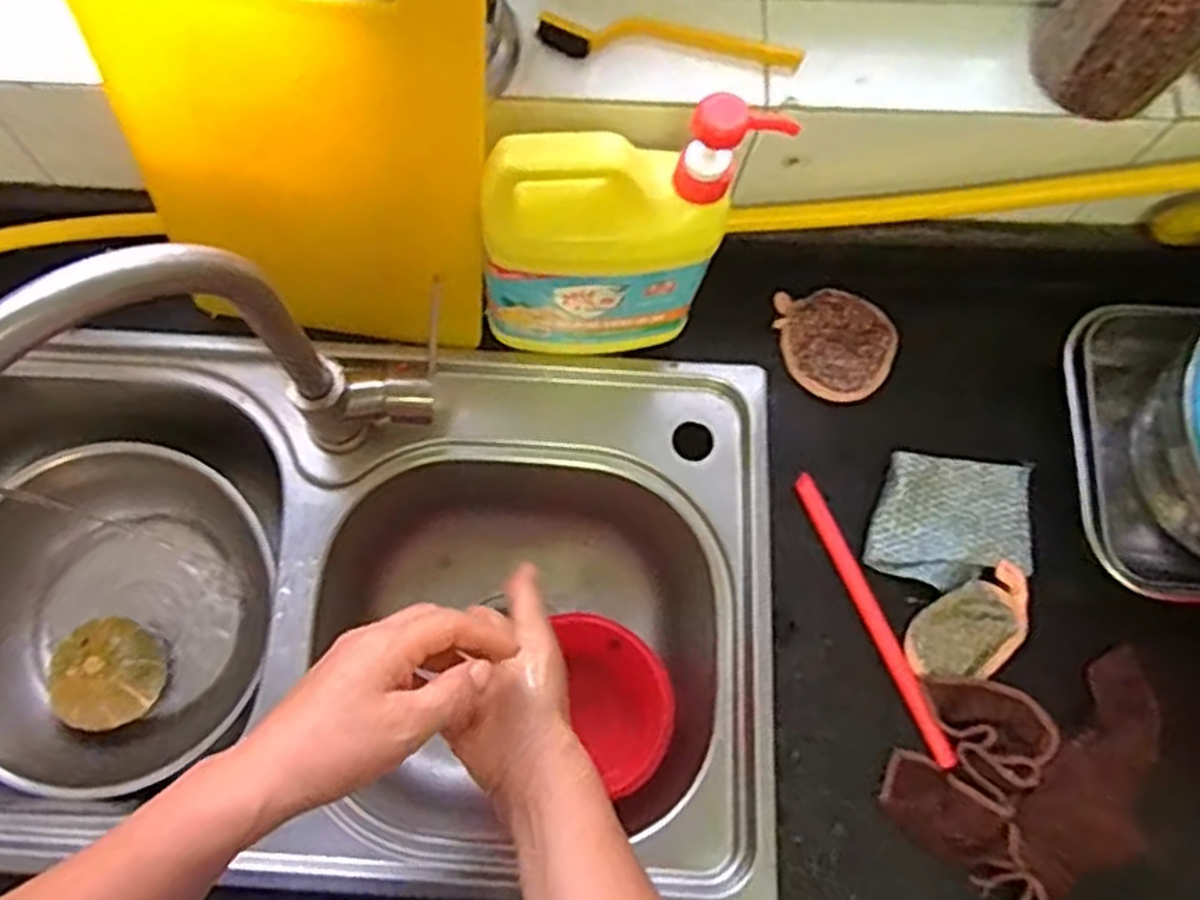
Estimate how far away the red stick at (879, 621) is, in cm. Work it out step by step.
Endpoints: (799, 473), (951, 769)
Physical size ≈ 23.8 cm
Size in the image = √((951 - 799)² + (769 - 473)²) = 333 px
Focal length ≈ 890 px
Distance = focal length × physical size / size in the image = 890 × 23.8 / 333 = 63.6 cm
